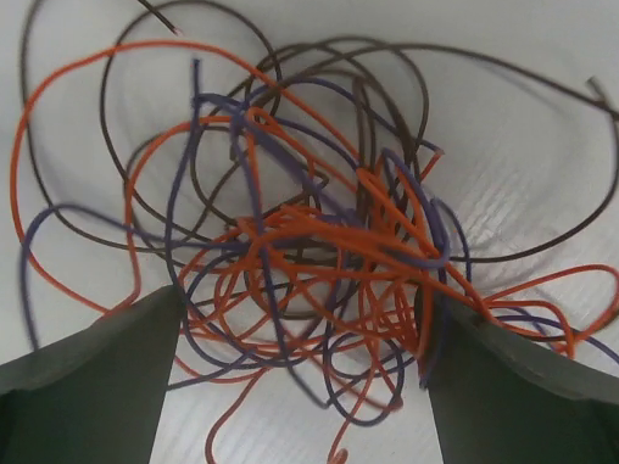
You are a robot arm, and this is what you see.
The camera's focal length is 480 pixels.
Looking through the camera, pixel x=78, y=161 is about 18.8 cm away.
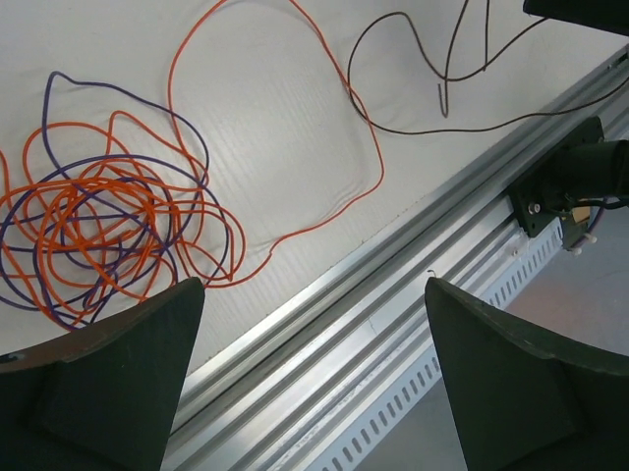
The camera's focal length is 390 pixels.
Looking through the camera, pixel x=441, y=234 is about 37.0 cm away.
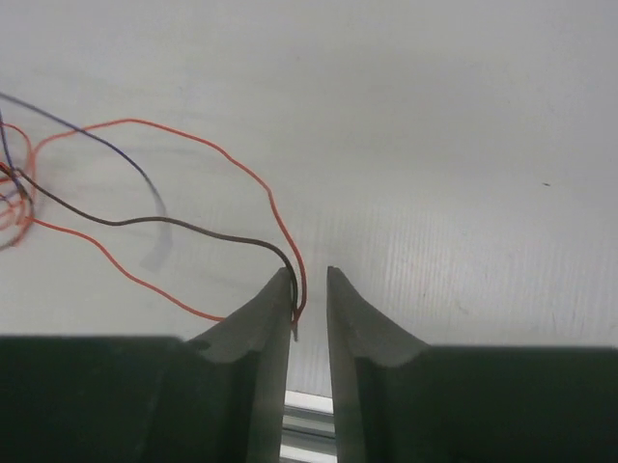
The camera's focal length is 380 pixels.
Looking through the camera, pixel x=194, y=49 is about 32.1 cm away.
